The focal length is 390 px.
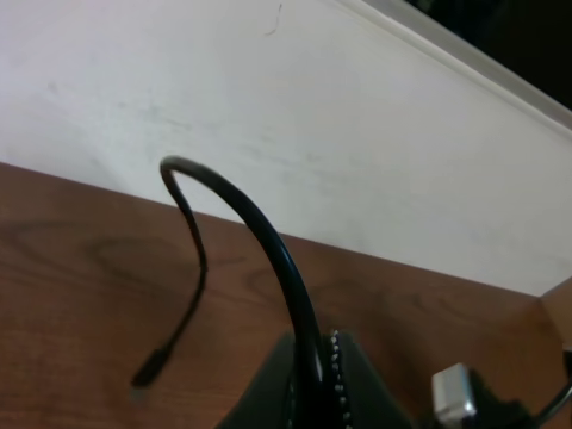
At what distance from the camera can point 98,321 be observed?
0.435 meters

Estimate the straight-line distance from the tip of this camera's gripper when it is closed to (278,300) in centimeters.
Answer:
47.7

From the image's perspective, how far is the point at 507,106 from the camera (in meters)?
0.506

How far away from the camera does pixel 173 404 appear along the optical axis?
16.32 inches

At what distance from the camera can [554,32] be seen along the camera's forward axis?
0.515 meters

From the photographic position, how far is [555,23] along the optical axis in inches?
20.05

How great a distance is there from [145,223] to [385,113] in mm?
354

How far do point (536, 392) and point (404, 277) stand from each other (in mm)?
336

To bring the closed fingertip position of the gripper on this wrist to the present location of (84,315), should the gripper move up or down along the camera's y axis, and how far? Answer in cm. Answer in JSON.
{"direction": "down", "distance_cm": 7.5}

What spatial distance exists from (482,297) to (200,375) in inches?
25.50

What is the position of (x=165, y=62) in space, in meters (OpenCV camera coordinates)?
(-0.129, -0.164, 0.427)

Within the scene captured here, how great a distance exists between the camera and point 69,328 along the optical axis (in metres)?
0.419

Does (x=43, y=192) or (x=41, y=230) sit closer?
(x=41, y=230)

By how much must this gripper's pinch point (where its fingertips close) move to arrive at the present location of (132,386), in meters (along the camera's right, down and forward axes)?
(-0.163, 0.143, 0.314)

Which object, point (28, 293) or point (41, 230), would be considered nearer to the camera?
point (28, 293)

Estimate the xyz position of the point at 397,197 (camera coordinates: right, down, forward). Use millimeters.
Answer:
(181, -28, 616)

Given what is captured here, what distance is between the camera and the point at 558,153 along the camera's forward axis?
0.574 meters

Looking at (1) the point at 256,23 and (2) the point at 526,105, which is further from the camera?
(2) the point at 526,105

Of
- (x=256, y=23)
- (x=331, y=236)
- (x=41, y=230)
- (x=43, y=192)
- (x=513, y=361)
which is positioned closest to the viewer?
(x=256, y=23)

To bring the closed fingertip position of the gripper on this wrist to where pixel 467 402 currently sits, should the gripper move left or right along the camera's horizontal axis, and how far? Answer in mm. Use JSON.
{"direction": "right", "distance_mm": 112}

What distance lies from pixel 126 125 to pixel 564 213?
757mm

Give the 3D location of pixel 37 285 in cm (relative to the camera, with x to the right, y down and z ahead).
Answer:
(-26.3, 7.6, 43.1)

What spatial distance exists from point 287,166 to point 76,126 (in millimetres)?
262

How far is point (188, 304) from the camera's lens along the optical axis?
49.6cm

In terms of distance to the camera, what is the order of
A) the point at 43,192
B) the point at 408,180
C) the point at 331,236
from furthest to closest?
the point at 331,236 > the point at 408,180 > the point at 43,192

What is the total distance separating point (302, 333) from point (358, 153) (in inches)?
18.87

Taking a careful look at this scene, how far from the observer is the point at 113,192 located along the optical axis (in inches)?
21.80
